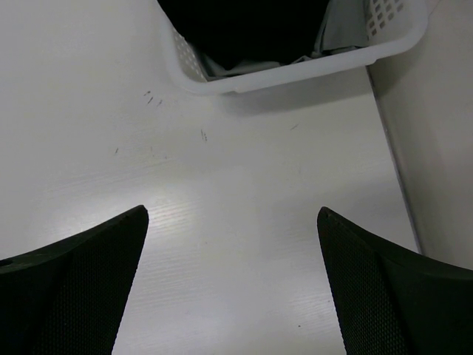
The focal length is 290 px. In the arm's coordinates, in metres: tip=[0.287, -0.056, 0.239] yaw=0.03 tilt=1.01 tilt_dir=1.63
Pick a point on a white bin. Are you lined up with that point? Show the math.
White bin: pixel (396, 24)
Spot straight below the gripper: (246, 214)
Gap right in the picture ≈ 0.162 m
Gap up in the picture ≈ 0.202 m
Picture right, in the arm's axes = (cos(yaw), sin(yaw)) = (cos(0.03), sin(0.03)) = (1.000, 0.030)
Picture up, in the arm's axes = (-sin(yaw), cos(yaw)) = (-0.030, 1.000)
Move = gap right × picture right + gap up × picture up = 0.162 × (1.000, 0.030) + 0.202 × (-0.030, 1.000) = (0.156, 0.207) m
New position = tip + move = (0.287, -0.056) + (0.156, 0.207) = (0.443, 0.151) m
Distance to move = √(0.156² + 0.207²) = 0.259 m
Lined up (within 0.02 m)? 0.259 ≥ 0.02, so no
